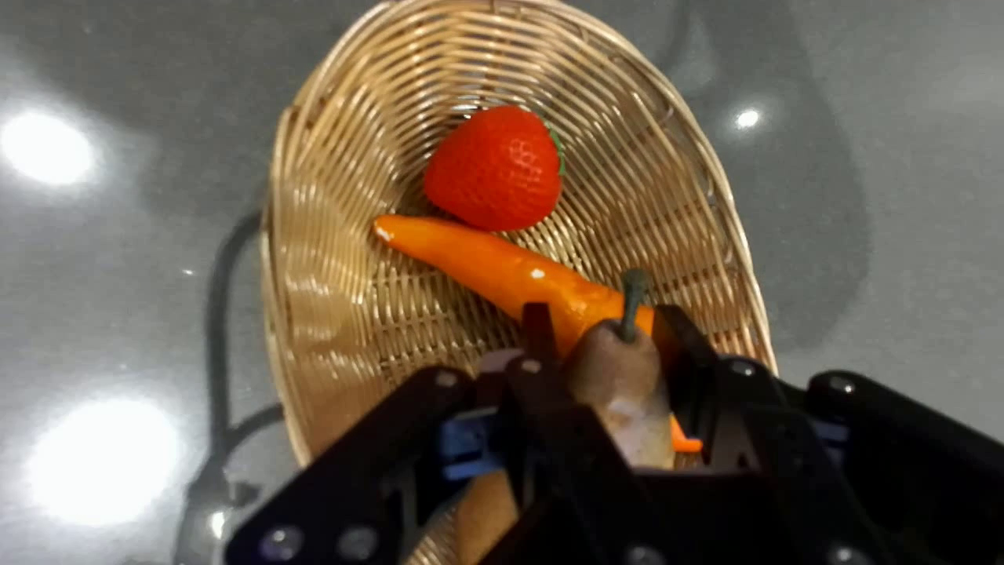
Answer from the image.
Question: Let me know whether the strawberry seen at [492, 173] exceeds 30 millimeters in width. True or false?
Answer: true

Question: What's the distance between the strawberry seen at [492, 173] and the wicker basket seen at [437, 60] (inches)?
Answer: roughly 1.7 inches

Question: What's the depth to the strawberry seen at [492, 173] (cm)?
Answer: roughly 19.1 centimeters

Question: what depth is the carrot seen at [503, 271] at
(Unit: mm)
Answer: roughly 200 millimeters

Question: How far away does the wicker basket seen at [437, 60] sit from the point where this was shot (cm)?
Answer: roughly 19.4 centimeters

